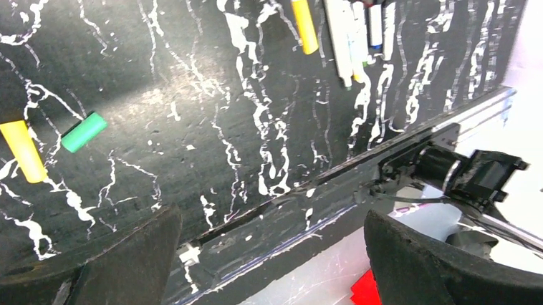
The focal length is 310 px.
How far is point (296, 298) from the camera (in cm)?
47.6
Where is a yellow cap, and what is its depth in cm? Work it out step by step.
Pixel: (13, 129)
Edges: (10, 122), (41, 180)
Size in pixels = √((41 − 10)² + (180 − 122)²) = 66 px
Real size ≈ 4.1 cm
Distance from the camera = focal length × real size / size in pixels = 310 × 4.1 / 66 = 19.3 cm
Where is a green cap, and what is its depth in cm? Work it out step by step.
Pixel: (93, 124)
Edges: (64, 148), (102, 118)
Size in pixels = √((102 − 64)² + (148 − 118)²) = 48 px
Real size ≈ 3.2 cm
Distance from the camera = focal length × real size / size in pixels = 310 × 3.2 / 48 = 20.7 cm
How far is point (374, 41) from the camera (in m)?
0.334
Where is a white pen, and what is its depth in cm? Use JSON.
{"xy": [336, 19], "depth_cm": 29.4}
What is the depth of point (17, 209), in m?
0.215
